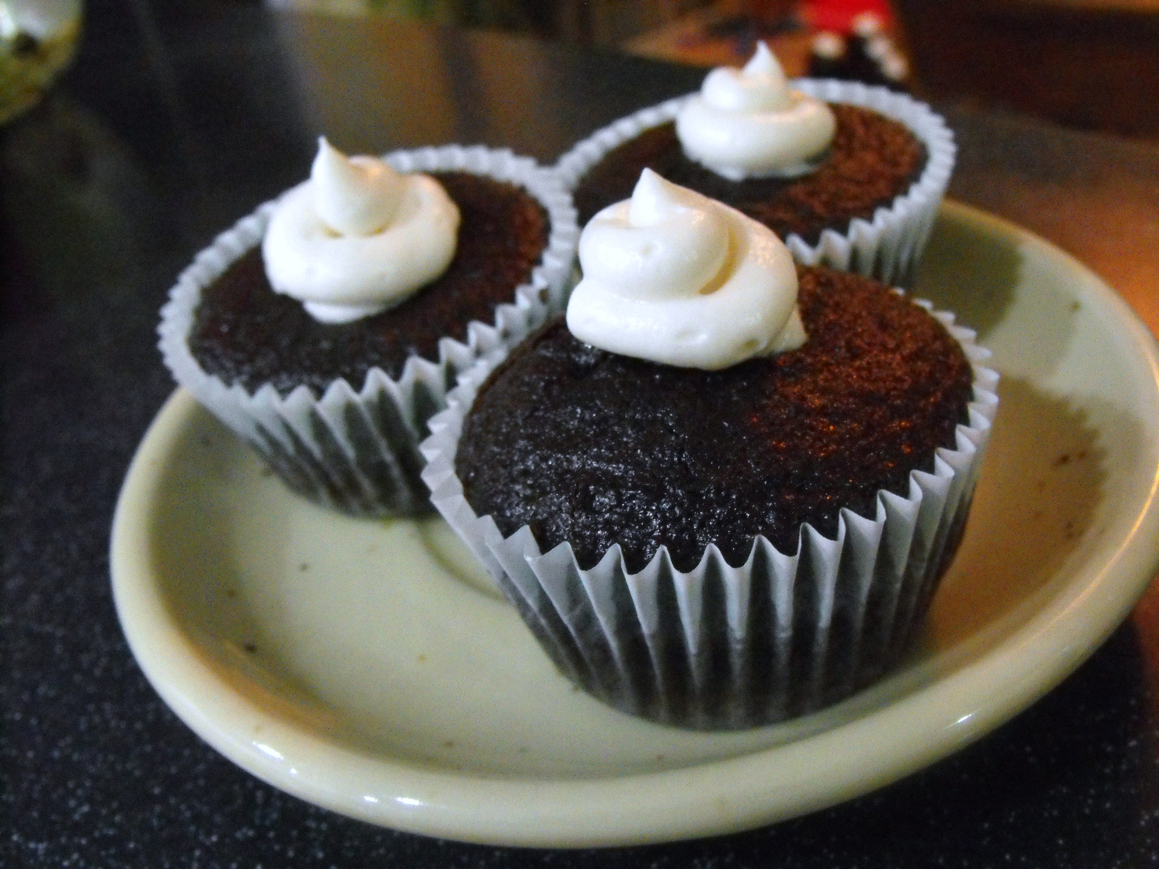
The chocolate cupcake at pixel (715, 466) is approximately 7.1 cm in width.
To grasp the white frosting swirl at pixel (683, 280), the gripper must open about 2.8 cm.
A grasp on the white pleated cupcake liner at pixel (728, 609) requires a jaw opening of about 5.9 cm.
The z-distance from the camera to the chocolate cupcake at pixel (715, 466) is 17.8 cm.
